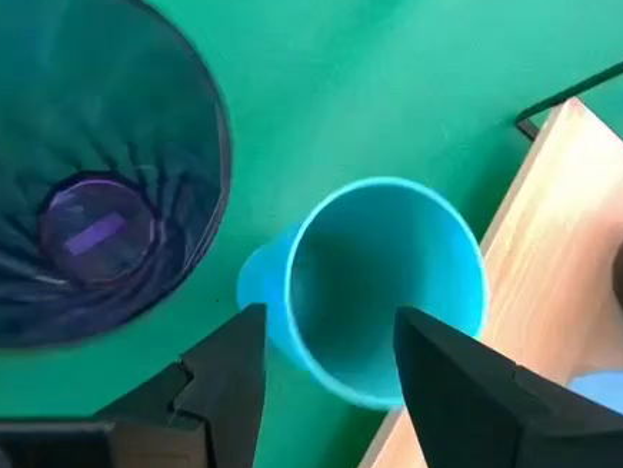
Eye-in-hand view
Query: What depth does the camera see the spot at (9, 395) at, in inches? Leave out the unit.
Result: 8.8
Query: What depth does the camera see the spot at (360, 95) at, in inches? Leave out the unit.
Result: 12.3
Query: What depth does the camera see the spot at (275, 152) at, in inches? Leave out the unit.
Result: 11.3
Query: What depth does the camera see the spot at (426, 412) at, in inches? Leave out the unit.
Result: 3.4
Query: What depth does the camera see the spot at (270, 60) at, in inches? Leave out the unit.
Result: 11.6
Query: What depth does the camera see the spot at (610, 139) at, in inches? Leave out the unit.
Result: 12.4
